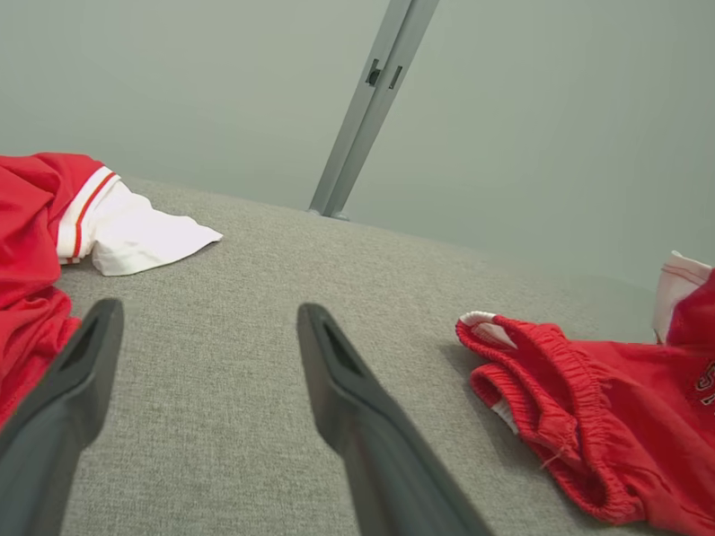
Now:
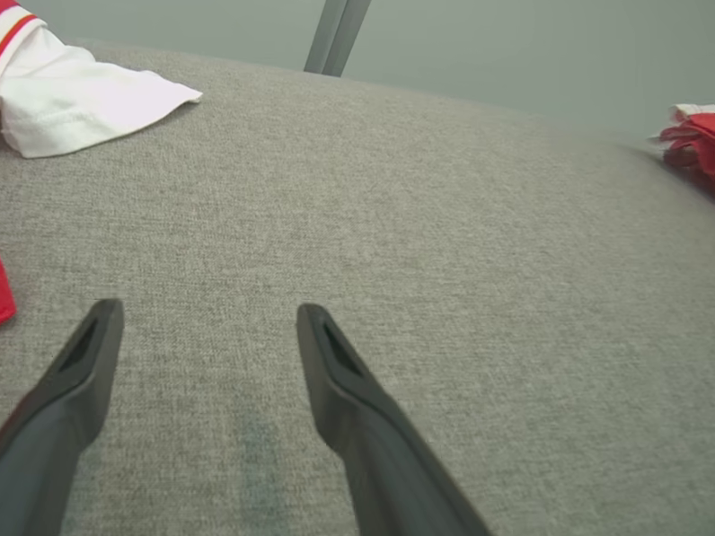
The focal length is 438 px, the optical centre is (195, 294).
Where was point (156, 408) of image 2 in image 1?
[174, 438]
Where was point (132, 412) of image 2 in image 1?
[160, 438]
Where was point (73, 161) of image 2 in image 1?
[133, 279]
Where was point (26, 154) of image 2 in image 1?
[105, 273]
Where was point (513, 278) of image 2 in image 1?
[424, 384]
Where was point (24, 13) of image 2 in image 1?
[108, 171]
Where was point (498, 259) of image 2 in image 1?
[416, 370]
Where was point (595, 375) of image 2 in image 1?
[469, 455]
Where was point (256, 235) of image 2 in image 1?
[247, 339]
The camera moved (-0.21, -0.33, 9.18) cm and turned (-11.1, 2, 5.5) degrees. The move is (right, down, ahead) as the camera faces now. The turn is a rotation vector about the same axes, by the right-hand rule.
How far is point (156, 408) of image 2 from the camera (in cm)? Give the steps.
Match in image 1: (174, 438)
Lens distortion: small
Without the rotation = (174, 438) rotated by (11.1, -2, -5.5) degrees = (169, 351)
Parallax in y = 351 - 408 = -57 px
Pixels from centre = 351 - 294 = 57 px
Depth = (focal length * move down - pixels from centre * move ahead) / parallax = (438 * (-0.33) - 57 * 9.18) / (-57) = (-144.54 - 523.26) / (-57) = -667.8 / (-57) = 11.7 cm
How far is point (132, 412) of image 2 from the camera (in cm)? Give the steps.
Match in image 1: (160, 438)
Lens distortion: small
Without the rotation = (160, 438) rotated by (11.1, -2, -5.5) degrees = (156, 352)
Parallax in y = 352 - 412 = -60 px
Pixels from centre = 352 - 294 = 58 px
Depth = (focal length * move down - pixels from centre * move ahead) / parallax = (438 * (-0.33) - 58 * 9.18) / (-60) = (-144.54 - 532.44) / (-60) = -676.98 / (-60) = 11.3 cm
